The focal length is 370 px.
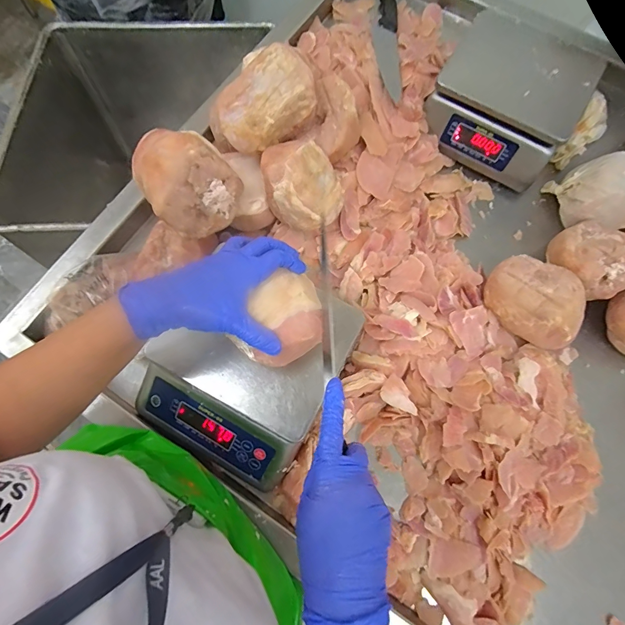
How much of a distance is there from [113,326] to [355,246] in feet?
1.314

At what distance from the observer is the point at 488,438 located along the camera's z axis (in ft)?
1.640

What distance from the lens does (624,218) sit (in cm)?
60.1

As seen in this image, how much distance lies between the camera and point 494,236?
0.652 m

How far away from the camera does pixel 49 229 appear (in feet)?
2.527

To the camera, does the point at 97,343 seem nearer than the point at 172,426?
Yes

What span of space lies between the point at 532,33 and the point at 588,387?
587 mm

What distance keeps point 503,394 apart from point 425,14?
77.6cm

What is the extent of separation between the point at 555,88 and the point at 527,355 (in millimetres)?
433

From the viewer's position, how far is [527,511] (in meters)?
0.489

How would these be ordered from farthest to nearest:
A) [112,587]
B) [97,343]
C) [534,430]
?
[534,430], [97,343], [112,587]

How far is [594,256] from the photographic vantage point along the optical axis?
548mm

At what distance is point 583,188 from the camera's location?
23.54 inches

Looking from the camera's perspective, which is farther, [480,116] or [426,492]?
[480,116]

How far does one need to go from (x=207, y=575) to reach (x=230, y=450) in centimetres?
22.4

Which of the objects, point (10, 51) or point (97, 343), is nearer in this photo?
point (97, 343)

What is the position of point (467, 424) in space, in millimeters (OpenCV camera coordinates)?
(215, 156, 510)

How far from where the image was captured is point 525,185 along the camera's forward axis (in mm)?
656

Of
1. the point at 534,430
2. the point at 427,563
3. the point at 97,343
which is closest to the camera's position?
the point at 97,343

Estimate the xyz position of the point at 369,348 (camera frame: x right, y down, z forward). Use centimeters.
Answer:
(8.3, 5.3, 53.7)

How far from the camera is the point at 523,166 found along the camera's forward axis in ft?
2.071

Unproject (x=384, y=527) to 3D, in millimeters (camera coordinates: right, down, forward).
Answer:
(59, 177, 301)

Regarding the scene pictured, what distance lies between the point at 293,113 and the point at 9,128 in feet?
2.558
